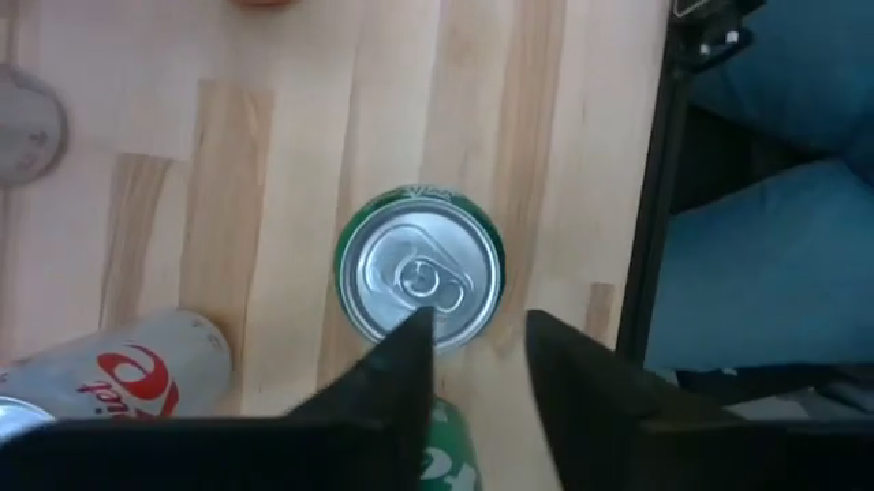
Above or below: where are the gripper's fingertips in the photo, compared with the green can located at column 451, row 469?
The gripper's fingertips appear above the green can located at column 451, row 469 in the photo.

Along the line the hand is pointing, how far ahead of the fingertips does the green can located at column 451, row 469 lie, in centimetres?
5.3 cm or so.

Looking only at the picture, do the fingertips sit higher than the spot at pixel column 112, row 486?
Yes.

